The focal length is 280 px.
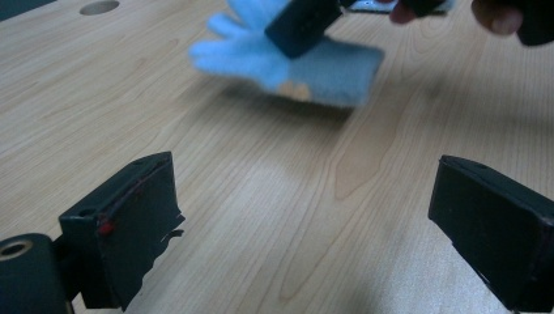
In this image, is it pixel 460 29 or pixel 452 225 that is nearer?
pixel 452 225

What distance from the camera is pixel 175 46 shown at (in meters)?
0.284

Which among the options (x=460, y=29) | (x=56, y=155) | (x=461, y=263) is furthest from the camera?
(x=460, y=29)

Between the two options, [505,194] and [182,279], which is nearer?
[505,194]

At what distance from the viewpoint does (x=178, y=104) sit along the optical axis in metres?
0.220

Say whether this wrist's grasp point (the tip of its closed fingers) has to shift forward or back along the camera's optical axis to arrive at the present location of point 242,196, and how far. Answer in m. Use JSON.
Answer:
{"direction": "forward", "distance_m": 0.045}

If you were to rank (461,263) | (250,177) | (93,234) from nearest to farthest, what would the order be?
(93,234) < (461,263) < (250,177)

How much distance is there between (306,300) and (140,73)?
0.233 m

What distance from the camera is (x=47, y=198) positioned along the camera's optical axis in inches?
6.53

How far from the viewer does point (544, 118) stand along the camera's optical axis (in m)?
0.185

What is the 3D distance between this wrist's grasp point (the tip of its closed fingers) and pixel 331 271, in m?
0.049

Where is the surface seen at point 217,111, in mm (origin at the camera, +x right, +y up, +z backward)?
(-44, 34, -210)

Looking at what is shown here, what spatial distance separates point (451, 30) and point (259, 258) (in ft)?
0.920

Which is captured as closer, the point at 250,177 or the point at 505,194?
the point at 505,194

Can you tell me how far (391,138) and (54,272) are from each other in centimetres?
17.7

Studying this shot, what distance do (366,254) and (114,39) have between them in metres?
0.325

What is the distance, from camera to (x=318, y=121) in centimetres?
19.7

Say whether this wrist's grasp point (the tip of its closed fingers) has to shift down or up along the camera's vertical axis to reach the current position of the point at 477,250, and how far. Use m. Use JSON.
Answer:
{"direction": "down", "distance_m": 0.017}

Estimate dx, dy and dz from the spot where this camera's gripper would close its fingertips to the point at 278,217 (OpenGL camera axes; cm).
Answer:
(-0.9, -2.4, -3.5)

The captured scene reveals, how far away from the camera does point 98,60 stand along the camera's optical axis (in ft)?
0.900

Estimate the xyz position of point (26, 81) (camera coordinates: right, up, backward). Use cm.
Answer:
(-22.8, 6.9, -25.6)

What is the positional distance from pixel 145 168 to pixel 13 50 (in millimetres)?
348

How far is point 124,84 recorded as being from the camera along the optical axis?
9.57 inches

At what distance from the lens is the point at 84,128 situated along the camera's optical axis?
20.6cm

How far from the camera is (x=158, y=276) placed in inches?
5.18

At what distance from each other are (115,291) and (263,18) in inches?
6.78

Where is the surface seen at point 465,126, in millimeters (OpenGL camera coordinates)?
(124, 20, -185)
